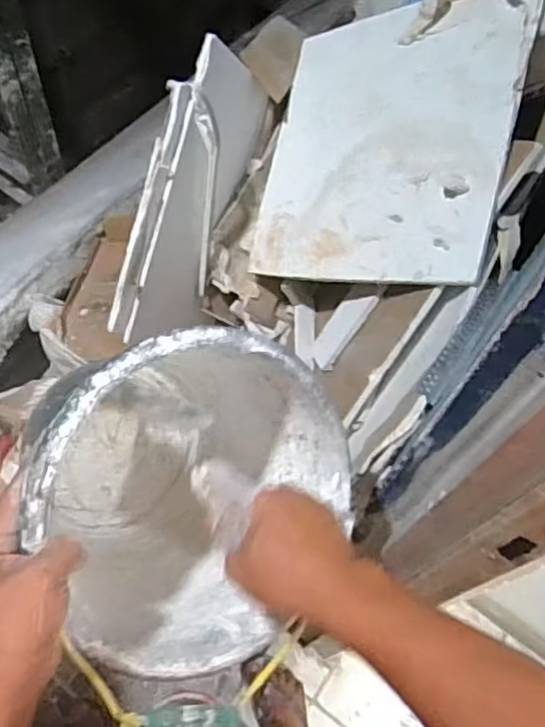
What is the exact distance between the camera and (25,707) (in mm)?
400

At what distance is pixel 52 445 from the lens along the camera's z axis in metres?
0.438

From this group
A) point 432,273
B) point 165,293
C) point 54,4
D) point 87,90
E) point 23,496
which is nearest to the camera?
point 23,496

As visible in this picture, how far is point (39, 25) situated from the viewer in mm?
2385

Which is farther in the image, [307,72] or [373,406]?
[307,72]

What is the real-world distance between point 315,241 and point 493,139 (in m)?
0.270

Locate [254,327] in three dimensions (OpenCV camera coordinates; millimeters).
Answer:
(-29, -59, 1057)

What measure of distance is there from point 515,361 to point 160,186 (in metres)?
0.588

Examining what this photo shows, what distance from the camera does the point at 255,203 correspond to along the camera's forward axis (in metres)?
1.025

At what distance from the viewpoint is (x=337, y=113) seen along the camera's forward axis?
0.955 meters

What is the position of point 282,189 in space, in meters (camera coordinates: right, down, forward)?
(0.015, -0.272, 1.003)

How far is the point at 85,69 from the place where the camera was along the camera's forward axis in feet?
8.481

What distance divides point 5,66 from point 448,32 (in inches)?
43.76

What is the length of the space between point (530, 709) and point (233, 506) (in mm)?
237

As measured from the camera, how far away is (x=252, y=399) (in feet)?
2.065

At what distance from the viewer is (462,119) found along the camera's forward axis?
824 mm

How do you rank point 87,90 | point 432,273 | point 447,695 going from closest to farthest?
point 447,695, point 432,273, point 87,90

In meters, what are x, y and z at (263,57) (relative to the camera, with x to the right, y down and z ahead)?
(-0.014, -0.500, 1.040)

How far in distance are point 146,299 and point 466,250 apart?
46.0cm

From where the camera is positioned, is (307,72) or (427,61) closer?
(427,61)

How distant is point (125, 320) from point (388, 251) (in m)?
0.363

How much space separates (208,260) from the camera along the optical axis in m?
1.002

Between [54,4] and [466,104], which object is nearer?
[466,104]
